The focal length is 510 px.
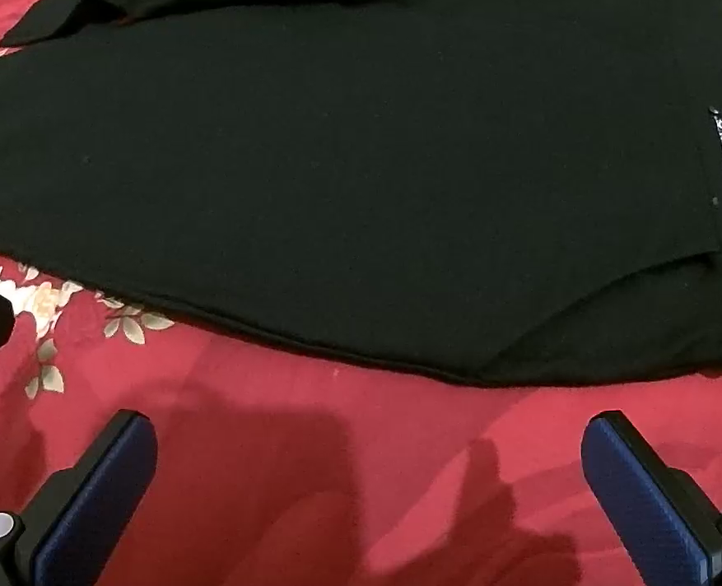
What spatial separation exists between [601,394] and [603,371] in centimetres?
1.0

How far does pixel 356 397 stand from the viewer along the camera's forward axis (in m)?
0.18

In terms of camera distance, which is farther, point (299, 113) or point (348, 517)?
point (299, 113)

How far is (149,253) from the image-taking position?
0.668 ft

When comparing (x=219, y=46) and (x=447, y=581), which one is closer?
(x=447, y=581)

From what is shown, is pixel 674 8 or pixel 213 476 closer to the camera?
pixel 213 476

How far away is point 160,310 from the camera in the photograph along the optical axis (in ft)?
0.65

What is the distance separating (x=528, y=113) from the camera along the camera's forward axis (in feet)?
0.68

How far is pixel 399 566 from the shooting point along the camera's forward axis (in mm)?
149

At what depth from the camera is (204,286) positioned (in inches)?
7.60

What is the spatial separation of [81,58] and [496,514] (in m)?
0.35

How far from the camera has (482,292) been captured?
175 millimetres

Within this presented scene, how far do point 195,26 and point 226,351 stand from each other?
0.21 m

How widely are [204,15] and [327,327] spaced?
0.23 metres

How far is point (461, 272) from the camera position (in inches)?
7.07

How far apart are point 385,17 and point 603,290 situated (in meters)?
0.18

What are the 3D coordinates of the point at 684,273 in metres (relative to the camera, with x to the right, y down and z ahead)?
(0.123, -0.006, 0.164)

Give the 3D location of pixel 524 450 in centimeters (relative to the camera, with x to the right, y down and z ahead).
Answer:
(5.5, 5.4, 16.0)

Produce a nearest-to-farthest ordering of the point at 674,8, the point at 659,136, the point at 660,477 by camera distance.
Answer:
the point at 660,477, the point at 659,136, the point at 674,8

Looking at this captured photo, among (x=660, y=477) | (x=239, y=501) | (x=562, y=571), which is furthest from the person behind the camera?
(x=239, y=501)

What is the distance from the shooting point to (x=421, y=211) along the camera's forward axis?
0.19m

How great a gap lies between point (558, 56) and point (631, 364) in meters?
0.15

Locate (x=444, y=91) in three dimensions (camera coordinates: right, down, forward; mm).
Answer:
(38, -92, 218)
